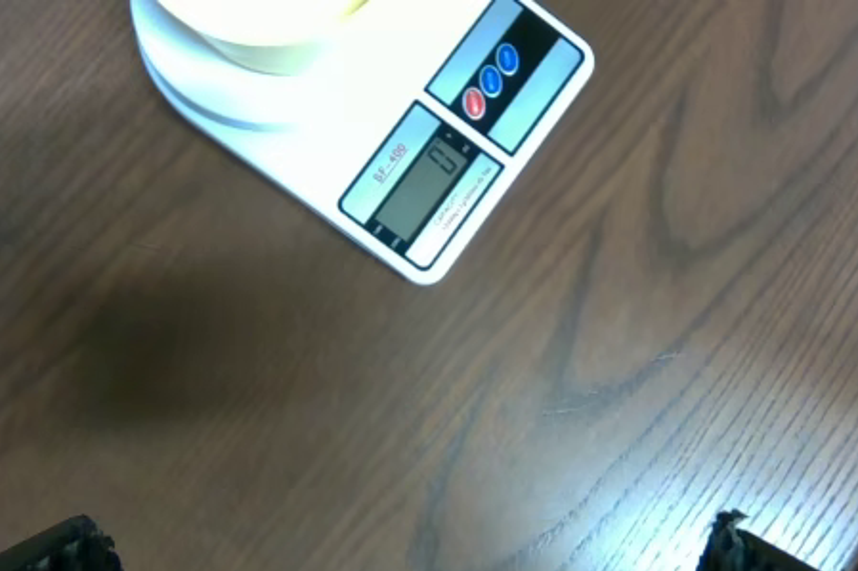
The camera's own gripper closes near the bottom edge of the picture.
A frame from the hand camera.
[request] Please report the distance between the lens and the scale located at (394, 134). Round it.
[reply] That's 30 cm.
[request] Sideways and up-down adjustment to point the claw at the scale? Round it.
[reply] Adjust 1 cm to the left and 3 cm up.
